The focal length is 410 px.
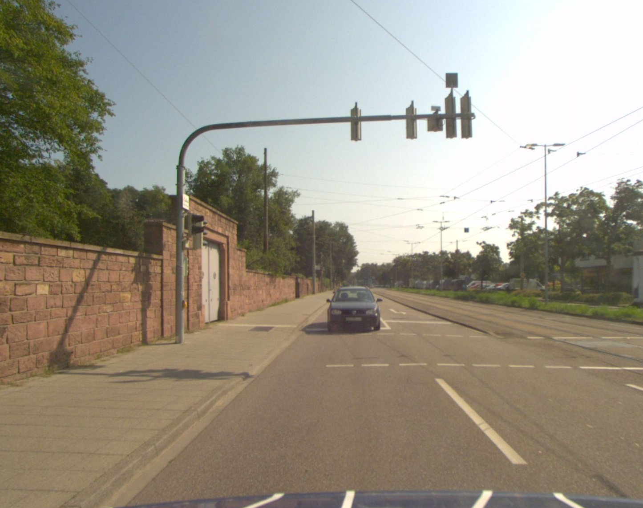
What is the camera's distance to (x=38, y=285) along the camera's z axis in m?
6.54

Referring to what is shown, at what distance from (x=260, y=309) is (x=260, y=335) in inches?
346

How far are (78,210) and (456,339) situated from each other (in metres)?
13.4

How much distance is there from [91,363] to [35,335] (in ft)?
4.77

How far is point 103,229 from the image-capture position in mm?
40814

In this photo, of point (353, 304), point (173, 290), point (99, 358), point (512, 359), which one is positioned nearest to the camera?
point (99, 358)

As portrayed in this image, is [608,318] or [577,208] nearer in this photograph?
[608,318]

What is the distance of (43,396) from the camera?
19.0 ft

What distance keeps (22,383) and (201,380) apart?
246cm

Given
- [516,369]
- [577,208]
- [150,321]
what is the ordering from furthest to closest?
1. [577,208]
2. [150,321]
3. [516,369]

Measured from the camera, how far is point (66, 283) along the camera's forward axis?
7.14m

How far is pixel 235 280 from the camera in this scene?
16377 millimetres

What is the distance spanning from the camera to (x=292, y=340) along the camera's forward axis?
11824 millimetres

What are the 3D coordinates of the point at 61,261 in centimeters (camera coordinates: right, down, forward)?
(-426, 16, 705)

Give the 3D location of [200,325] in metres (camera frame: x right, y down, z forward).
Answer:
(-3.69, 2.25, 12.64)

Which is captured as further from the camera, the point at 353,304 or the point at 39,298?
the point at 353,304

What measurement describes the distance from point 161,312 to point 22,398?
4.75 meters

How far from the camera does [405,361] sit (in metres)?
8.25

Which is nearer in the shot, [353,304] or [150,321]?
[150,321]

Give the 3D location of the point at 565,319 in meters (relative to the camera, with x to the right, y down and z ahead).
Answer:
(11.61, 3.11, 18.23)

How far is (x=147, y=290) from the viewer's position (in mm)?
9759

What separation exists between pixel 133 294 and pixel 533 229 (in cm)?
4332

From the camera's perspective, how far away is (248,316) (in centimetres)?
1792
